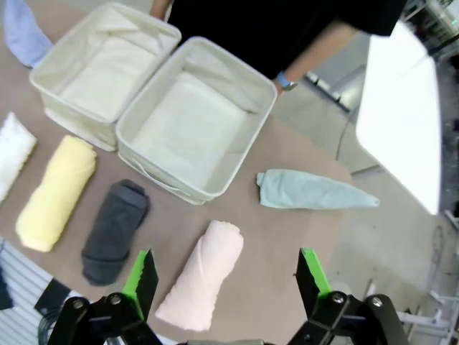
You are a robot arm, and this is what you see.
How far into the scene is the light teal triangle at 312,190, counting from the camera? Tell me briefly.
It's roughly 53.6 cm from the lens.
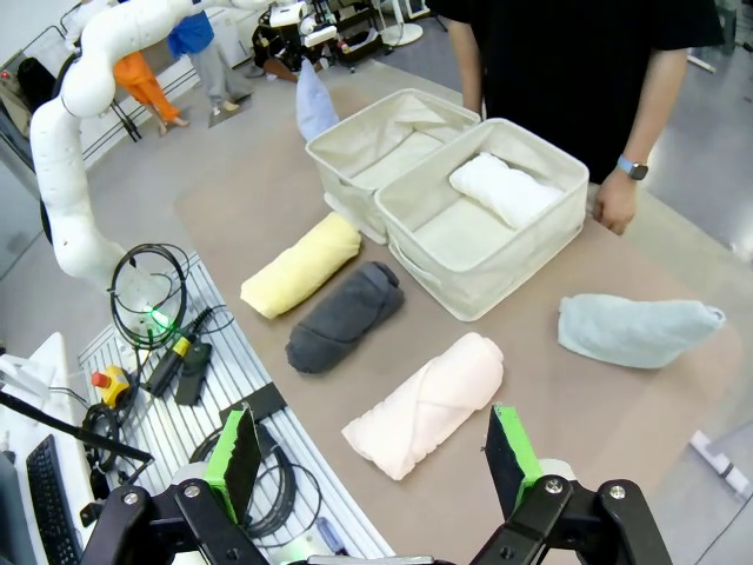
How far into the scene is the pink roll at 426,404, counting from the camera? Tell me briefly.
It's roughly 51.4 cm from the lens.
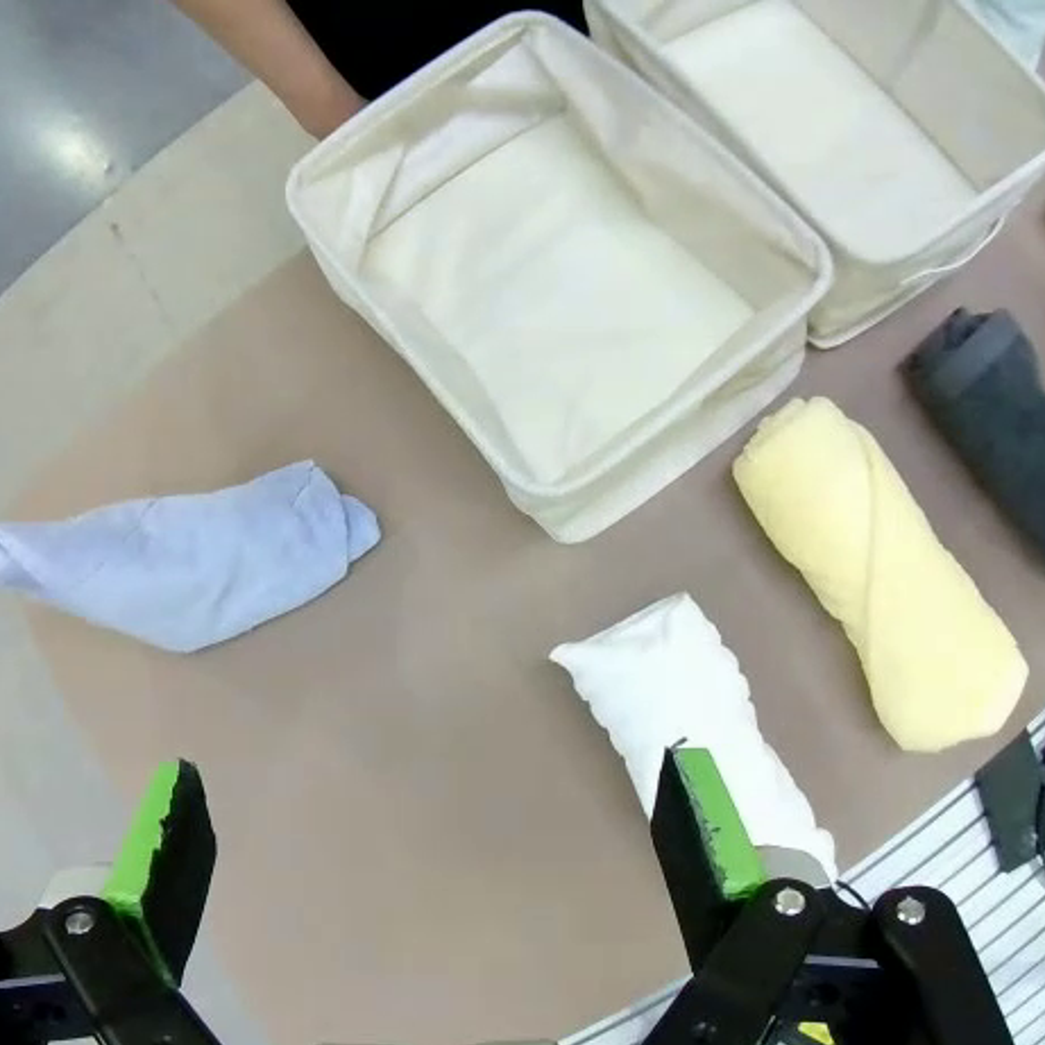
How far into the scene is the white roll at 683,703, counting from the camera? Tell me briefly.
It's roughly 44.5 cm from the lens.
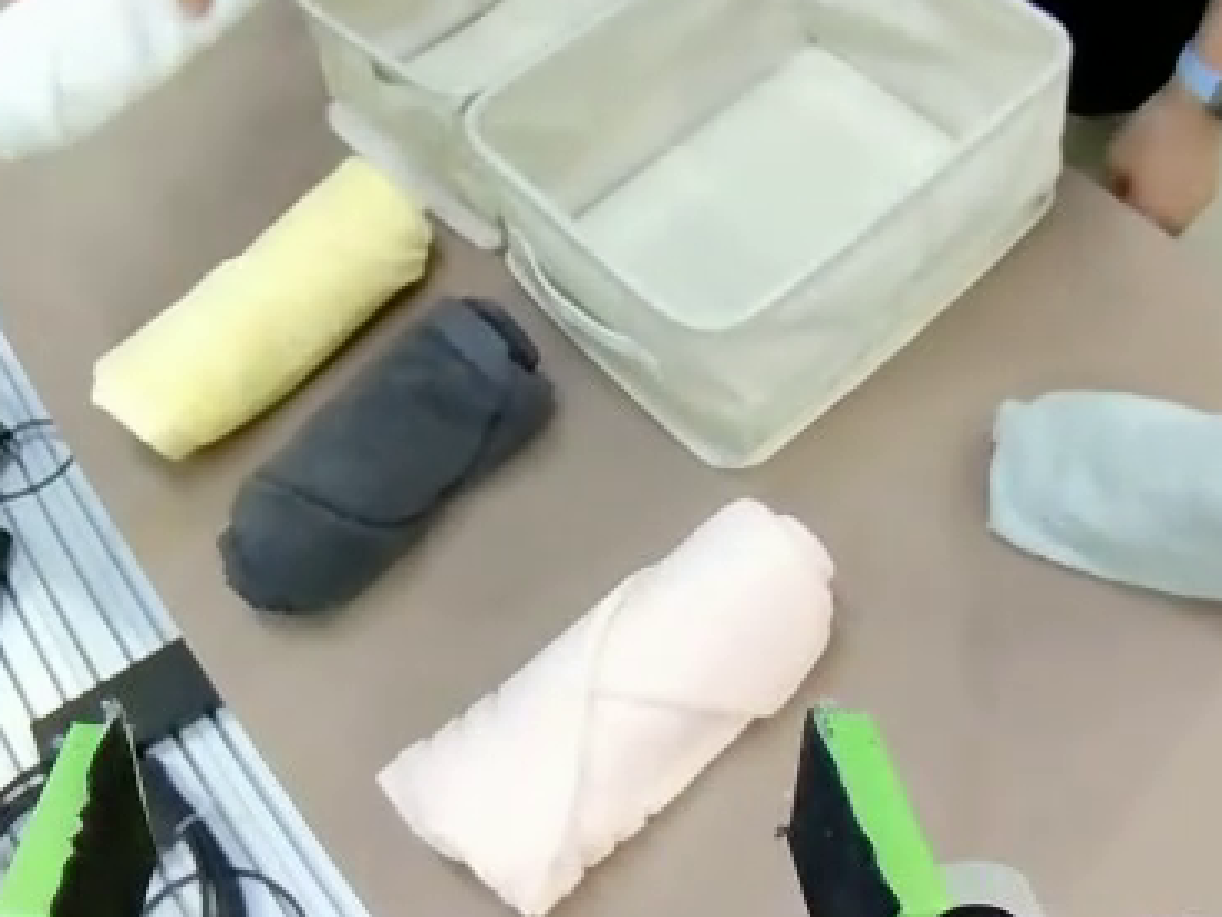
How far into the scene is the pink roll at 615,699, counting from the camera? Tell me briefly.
It's roughly 51.4 cm from the lens.
